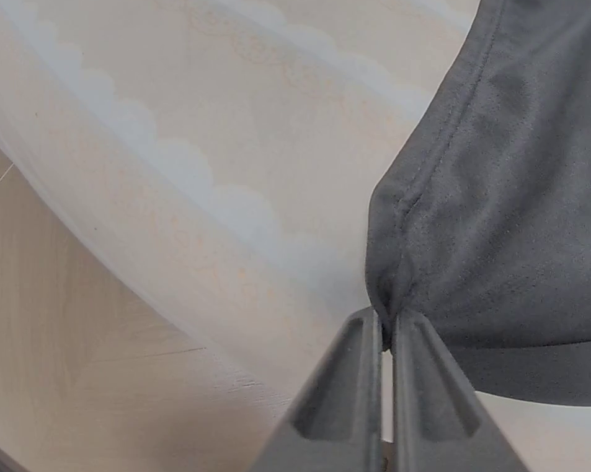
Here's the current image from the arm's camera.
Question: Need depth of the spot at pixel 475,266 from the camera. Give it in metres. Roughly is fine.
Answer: 0.10m.

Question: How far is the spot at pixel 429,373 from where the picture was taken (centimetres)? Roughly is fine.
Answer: The camera is 7cm from the spot at pixel 429,373.

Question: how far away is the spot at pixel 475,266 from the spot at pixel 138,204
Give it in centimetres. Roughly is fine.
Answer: Roughly 12cm.

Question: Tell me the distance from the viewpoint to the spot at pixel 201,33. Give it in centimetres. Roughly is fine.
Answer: About 13cm from the camera.

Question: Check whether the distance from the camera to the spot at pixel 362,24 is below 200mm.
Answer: yes

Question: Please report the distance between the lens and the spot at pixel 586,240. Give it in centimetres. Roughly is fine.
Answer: Around 10cm.

